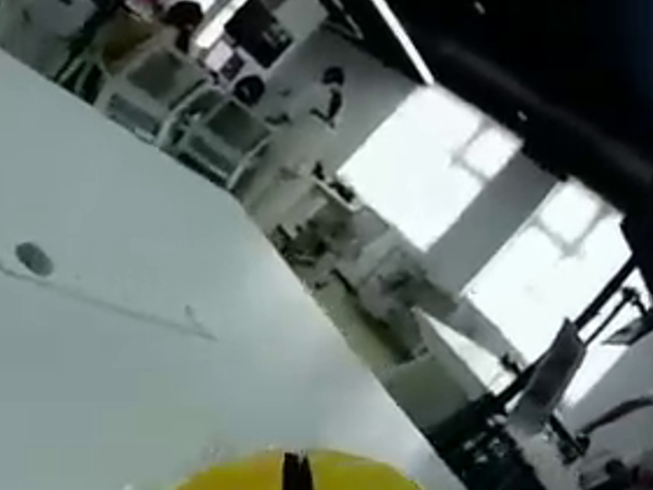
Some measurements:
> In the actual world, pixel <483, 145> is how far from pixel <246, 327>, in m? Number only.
5.34
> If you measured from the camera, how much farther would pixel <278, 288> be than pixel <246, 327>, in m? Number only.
0.27
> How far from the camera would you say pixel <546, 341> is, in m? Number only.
4.53
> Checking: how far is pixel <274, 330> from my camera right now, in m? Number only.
0.75
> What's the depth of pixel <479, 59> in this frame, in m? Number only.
4.64
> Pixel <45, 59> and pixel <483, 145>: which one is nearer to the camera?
pixel <45, 59>
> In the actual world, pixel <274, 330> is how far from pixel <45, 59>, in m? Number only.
2.80
